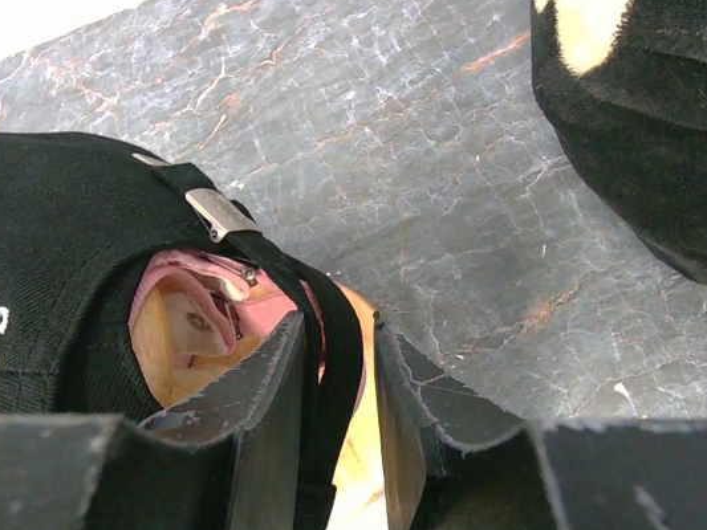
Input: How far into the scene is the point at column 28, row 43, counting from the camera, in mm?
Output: 530
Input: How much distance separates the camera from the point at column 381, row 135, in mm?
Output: 357
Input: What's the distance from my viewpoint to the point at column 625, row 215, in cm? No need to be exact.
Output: 22
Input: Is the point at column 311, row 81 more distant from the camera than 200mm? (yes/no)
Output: Yes.
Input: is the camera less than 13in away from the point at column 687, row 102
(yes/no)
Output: Yes.
